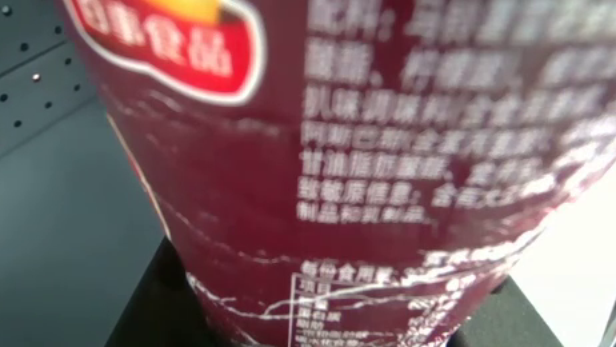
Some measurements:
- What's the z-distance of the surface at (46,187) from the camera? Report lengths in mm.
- Maybe 312 mm.
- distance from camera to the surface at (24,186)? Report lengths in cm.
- Somewhere near 30 cm.
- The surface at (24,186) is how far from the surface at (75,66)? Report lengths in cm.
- About 10 cm apart.
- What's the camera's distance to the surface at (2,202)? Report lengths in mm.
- It's roughly 292 mm from the lens.
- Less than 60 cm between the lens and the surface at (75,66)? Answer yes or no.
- Yes.
